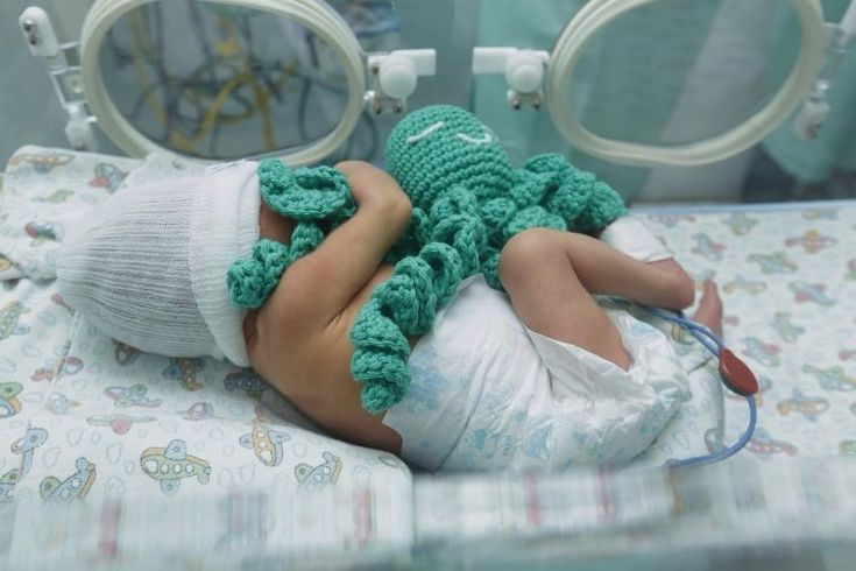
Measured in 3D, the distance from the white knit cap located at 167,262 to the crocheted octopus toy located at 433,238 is 13 cm.
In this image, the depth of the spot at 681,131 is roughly 68 cm.
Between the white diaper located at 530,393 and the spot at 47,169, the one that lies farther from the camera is the spot at 47,169.
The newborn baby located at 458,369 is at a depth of 48 cm.
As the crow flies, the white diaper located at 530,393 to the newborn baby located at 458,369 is 4 cm.
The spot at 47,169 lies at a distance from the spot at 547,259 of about 31 cm.
